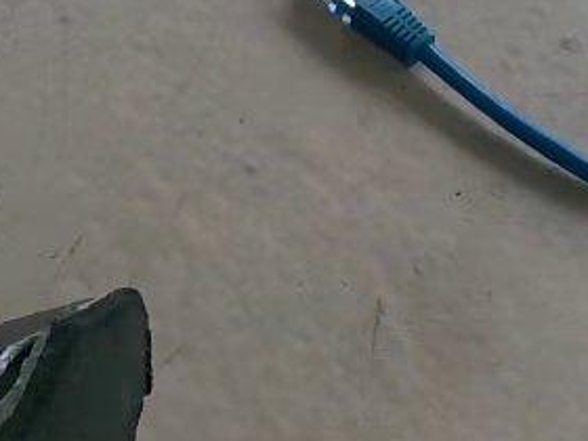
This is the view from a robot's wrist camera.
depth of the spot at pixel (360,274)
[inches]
6.8 inches

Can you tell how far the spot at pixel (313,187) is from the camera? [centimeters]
18.4 centimeters

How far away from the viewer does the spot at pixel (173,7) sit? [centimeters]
20.9 centimeters

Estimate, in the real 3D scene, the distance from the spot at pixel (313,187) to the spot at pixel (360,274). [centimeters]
2.3 centimeters

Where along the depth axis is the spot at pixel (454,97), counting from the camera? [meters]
0.200 meters

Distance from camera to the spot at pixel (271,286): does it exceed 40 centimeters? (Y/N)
N

